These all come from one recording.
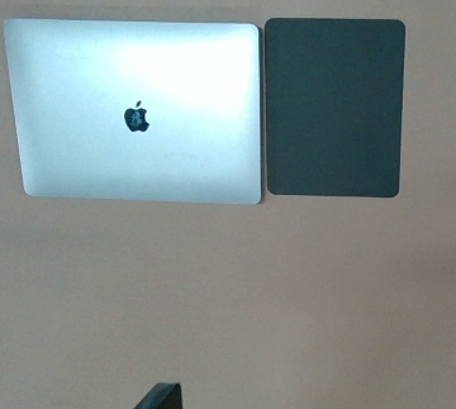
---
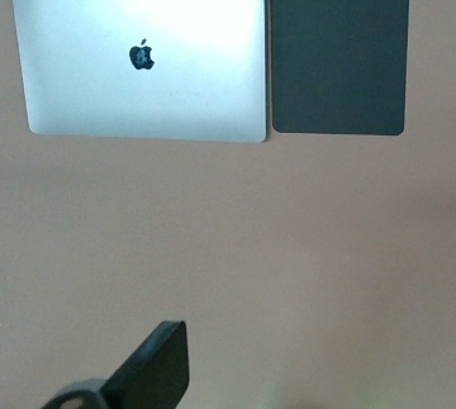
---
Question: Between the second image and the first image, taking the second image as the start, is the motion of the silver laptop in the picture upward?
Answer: No

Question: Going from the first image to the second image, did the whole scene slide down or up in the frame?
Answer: Up

